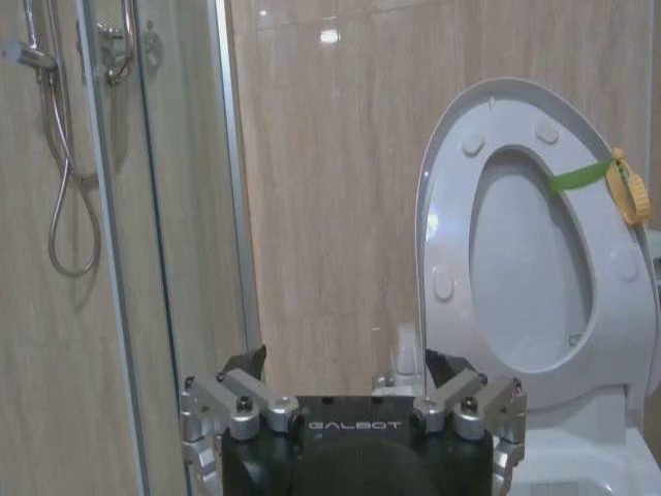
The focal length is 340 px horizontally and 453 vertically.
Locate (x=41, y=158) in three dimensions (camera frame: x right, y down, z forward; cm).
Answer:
(-84.1, -20.7, 96.4)

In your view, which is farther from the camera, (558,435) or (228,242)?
(228,242)

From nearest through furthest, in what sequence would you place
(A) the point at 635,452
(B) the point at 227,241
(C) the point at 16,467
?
1. (A) the point at 635,452
2. (B) the point at 227,241
3. (C) the point at 16,467

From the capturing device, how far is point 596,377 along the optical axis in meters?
0.532

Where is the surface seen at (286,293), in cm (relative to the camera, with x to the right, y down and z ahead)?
(-12.8, 8.3, 92.2)

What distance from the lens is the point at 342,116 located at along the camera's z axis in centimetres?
89.8

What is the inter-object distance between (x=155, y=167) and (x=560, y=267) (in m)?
0.727

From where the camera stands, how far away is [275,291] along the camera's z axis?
0.923 m

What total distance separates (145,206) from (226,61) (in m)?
0.482

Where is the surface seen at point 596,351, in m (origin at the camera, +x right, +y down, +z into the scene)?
(0.423, 0.118, 0.531)

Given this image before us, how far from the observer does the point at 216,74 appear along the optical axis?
0.846 meters

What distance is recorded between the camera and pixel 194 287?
65.4 cm

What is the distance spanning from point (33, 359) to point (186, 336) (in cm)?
76.1

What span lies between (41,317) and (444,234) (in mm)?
1154

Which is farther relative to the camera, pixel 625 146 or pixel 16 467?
pixel 16 467

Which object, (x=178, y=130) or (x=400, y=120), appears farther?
(x=400, y=120)

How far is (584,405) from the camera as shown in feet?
1.786

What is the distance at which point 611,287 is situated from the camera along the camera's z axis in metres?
0.539

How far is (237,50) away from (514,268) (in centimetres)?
78.9

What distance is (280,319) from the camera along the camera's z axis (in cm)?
92.4

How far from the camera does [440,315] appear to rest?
55.9 centimetres

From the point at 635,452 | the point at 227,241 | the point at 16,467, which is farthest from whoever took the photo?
the point at 16,467

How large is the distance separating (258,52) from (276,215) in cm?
33.2
